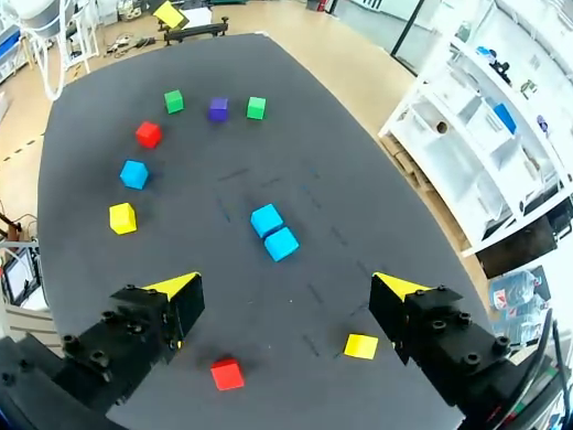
Prompt: How far is the surface at 458,111 away from the surface at 463,275?
Response: 1195 mm

Prompt: Could you work out the distance between the surface at 133,106 and the surface at 212,350?
Response: 457 mm

Prompt: Which lies at a shorter distance from the camera: the surface at 423,51 or the surface at 212,350?
Response: The surface at 212,350

Prompt: The surface at 381,29 and the surface at 270,56: which is further from the camera?
Response: The surface at 381,29

Prompt: Need to know the nearer one: the surface at 463,275 or the surface at 458,111.
Response: The surface at 463,275

